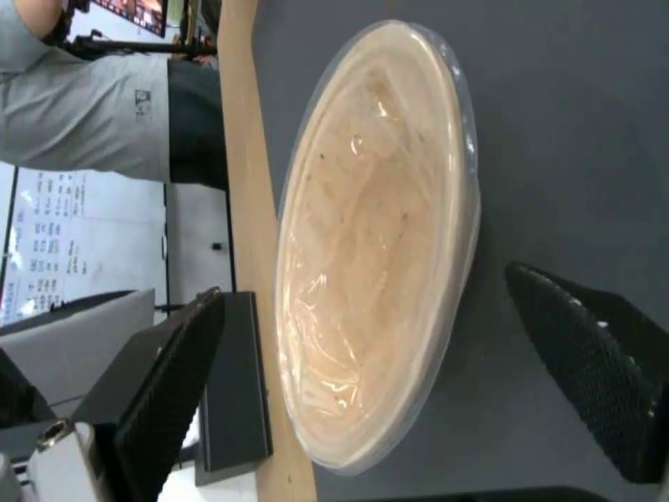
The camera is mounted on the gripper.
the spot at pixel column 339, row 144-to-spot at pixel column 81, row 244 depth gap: 1913 millimeters
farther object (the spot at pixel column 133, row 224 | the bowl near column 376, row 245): the spot at pixel column 133, row 224
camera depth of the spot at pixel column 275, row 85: 524 millimeters
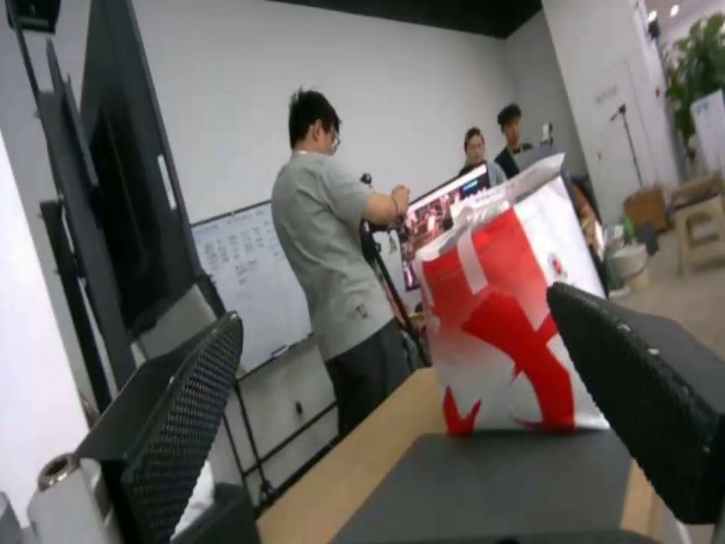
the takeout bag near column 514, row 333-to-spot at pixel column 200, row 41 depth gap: 2364 millimeters
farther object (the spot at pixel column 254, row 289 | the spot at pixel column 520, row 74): the spot at pixel column 520, row 74
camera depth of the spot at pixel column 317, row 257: 1367 millimeters
